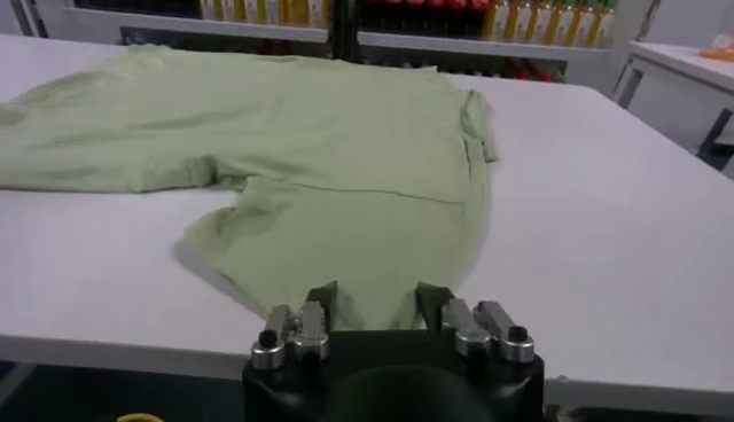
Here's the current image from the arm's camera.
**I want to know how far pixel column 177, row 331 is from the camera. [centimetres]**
Roughly 23.5 centimetres

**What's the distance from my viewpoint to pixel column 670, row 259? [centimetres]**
Roughly 32.6 centimetres

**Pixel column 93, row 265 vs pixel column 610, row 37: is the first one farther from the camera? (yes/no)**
No

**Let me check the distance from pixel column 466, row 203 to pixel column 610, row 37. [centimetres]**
Roughly 143.6 centimetres

